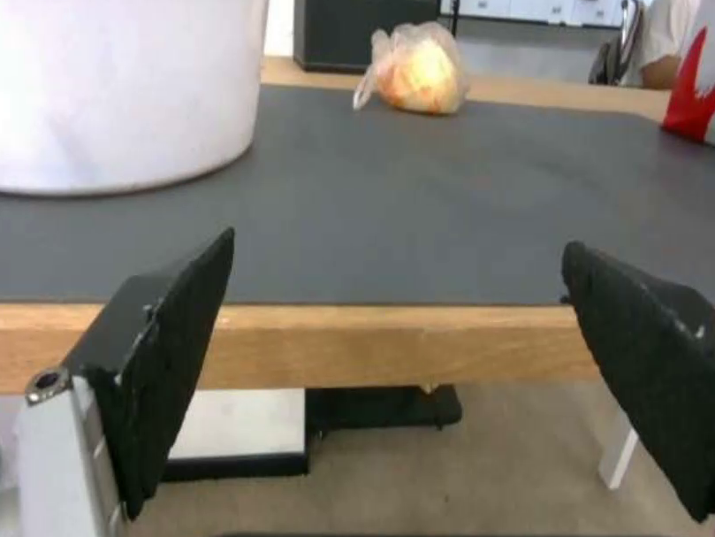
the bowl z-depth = 21.1 cm
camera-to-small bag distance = 44.7 cm
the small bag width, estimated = 10.1 cm
